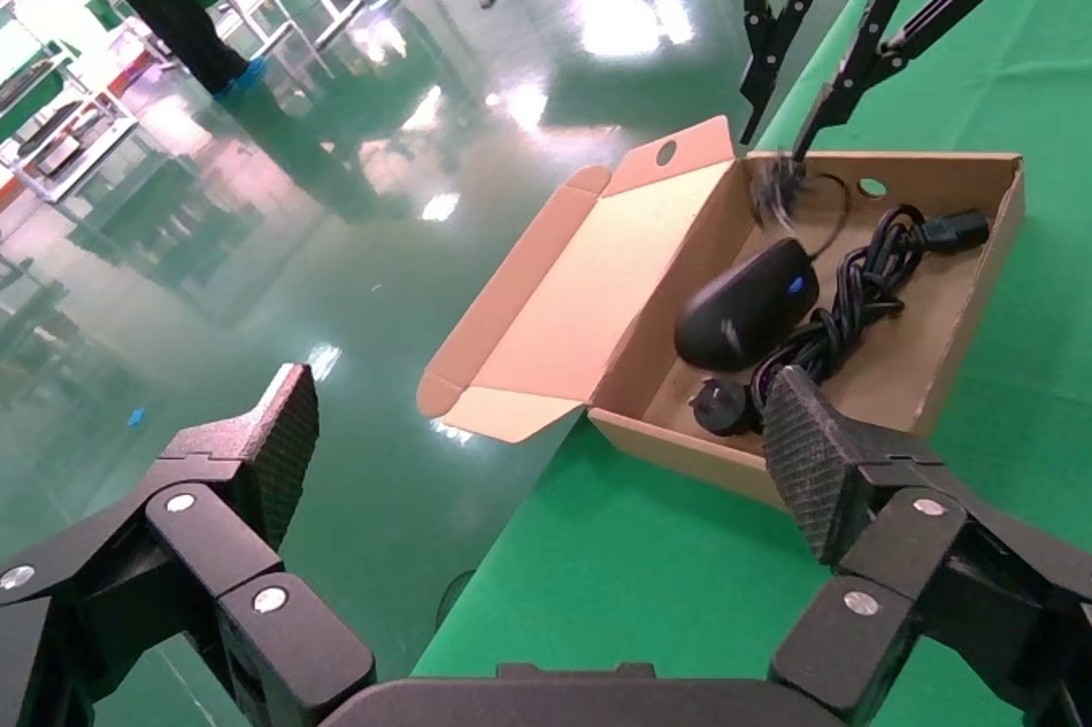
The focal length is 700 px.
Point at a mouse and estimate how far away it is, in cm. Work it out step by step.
Position in the image: (746, 310)
Opposite edges: (682, 357), (812, 268)
Apparent size = sqrt((812 - 682)^2 + (357 - 268)^2) = 158 px
True size: about 10.5 cm
Distance = focal length * true size / apparent size = 700 * 10.5 / 158 = 46.5 cm
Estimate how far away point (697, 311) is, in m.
0.481
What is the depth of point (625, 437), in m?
0.487
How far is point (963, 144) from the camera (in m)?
0.523
